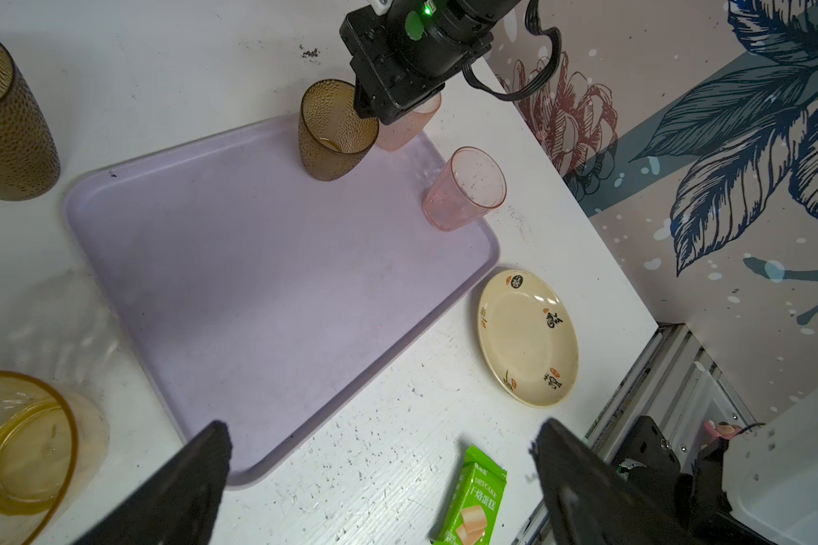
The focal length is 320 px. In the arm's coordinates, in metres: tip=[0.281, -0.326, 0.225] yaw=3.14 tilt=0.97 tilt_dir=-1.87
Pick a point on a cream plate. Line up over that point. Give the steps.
Cream plate: at (525, 332)
Going straight down, the gripper lands at: (281, 423)
Offset right in the picture ≈ 0.282 m
Offset up in the picture ≈ 0.089 m
Picture right, in the arm's axes = (cos(yaw), sin(yaw)) = (cos(3.14), sin(3.14)) = (-1.000, 0.002)
Picture up, in the arm's axes = (-sin(yaw), cos(yaw)) = (-0.002, -1.000)
Move = offset right · picture right + offset up · picture up = 0.282 · (-1.000, 0.002) + 0.089 · (-0.002, -1.000) = (-0.282, -0.088) m
Goal = tip + move = (0.281, -0.326) + (-0.282, -0.088) = (-0.001, -0.414) m
Length of the move = √((-0.282)² + (-0.088)²) = 0.295 m
Already lined up (within 0.02 m)? 0.295 ≥ 0.02, so no
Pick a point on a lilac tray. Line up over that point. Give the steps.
Lilac tray: at (273, 278)
Going straight down, the gripper lands at: (281, 423)
Offset right in the picture ≈ -0.021 m
Offset up in the picture ≈ 0.115 m
Picture right, in the arm's axes = (cos(yaw), sin(yaw)) = (cos(3.14), sin(3.14)) = (-1.000, 0.002)
Picture up, in the arm's axes = (-sin(yaw), cos(yaw)) = (-0.002, -1.000)
Move = offset right · picture right + offset up · picture up = -0.021 · (-1.000, 0.002) + 0.115 · (-0.002, -1.000) = (0.021, -0.115) m
Goal = tip + move = (0.281, -0.326) + (0.021, -0.115) = (0.302, -0.441) m
Length of the move = √(0.021² + (-0.115)²) = 0.117 m
Already lined up (within 0.02 m)? 0.117 ≥ 0.02, so no
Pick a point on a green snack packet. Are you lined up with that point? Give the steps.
Green snack packet: at (468, 526)
Going straight down, the gripper lands at: (281, 423)
Offset right in the picture ≈ 0.167 m
Offset up in the picture ≈ -0.079 m
Picture right, in the arm's axes = (cos(yaw), sin(yaw)) = (cos(3.14), sin(3.14)) = (-1.000, 0.002)
Picture up, in the arm's axes = (-sin(yaw), cos(yaw)) = (-0.002, -1.000)
Move = offset right · picture right + offset up · picture up = 0.167 · (-1.000, 0.002) + (-0.079) · (-0.002, -1.000) = (-0.167, 0.079) m
Goal = tip + move = (0.281, -0.326) + (-0.167, 0.079) = (0.114, -0.247) m
Length of the move = √((-0.167)² + 0.079²) = 0.185 m
Lined up (within 0.02 m)? 0.185 ≥ 0.02, so no
